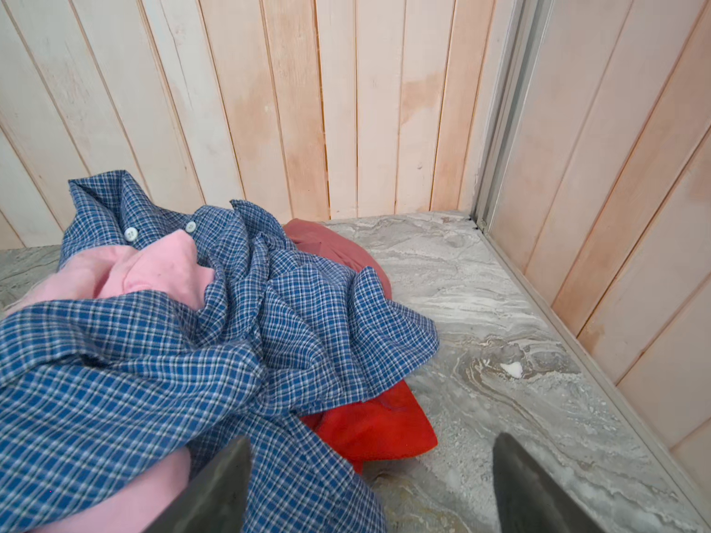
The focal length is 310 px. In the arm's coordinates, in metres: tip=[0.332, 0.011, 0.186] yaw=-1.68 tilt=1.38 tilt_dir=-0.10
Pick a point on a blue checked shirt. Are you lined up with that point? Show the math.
Blue checked shirt: pixel (139, 368)
Going straight down, the gripper lands: below the picture
Offset right in the picture ≈ -0.124 m
Offset up in the picture ≈ 0.060 m
Picture right, in the arm's axes = (cos(yaw), sin(yaw)) = (cos(-1.68), sin(-1.68)) = (-0.109, -0.994)
Picture up, in the arm's axes = (-sin(yaw), cos(yaw)) = (0.994, -0.109)
Move = offset right × picture right + offset up × picture up = -0.124 × (-0.109, -0.994) + 0.060 × (0.994, -0.109) = (0.073, 0.117) m
New position = tip + move = (0.332, 0.011) + (0.073, 0.117) = (0.405, 0.128) m
Length of the move = √(0.073² + 0.117²) = 0.138 m
Lined up (within 0.02 m)? 0.138 ≥ 0.02, so no
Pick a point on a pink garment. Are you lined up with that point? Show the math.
Pink garment: pixel (148, 270)
Going straight down, the gripper lands: below the picture
Offset right in the picture ≈ -0.158 m
Offset up in the picture ≈ 0.134 m
Picture right, in the arm's axes = (cos(yaw), sin(yaw)) = (cos(-1.68), sin(-1.68)) = (-0.109, -0.994)
Picture up, in the arm's axes = (-sin(yaw), cos(yaw)) = (0.994, -0.109)
Move = offset right × picture right + offset up × picture up = -0.158 × (-0.109, -0.994) + 0.134 × (0.994, -0.109) = (0.150, 0.142) m
New position = tip + move = (0.332, 0.011) + (0.150, 0.142) = (0.482, 0.153) m
Length of the move = √(0.150² + 0.142²) = 0.207 m
Lined up (within 0.02 m)? 0.207 ≥ 0.02, so no
